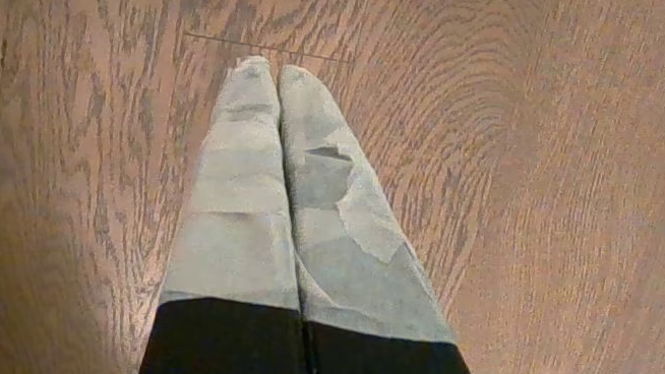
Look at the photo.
the surface at <144, 253> distance to camera (centimetres): 52
depth at the surface at <586, 44> (centimetres): 53
further back: the surface at <526, 339> or the surface at <440, 49>: surface at <526, 339>
camera-to-surface at <493, 55> distance (centimetres): 52
distance from the surface at <493, 55> to the surface at <184, 90> (centimetres): 23
the surface at <586, 44>–the surface at <1, 114> distance (centimetres): 45
the surface at <184, 90> distance to camera (centimetres): 48
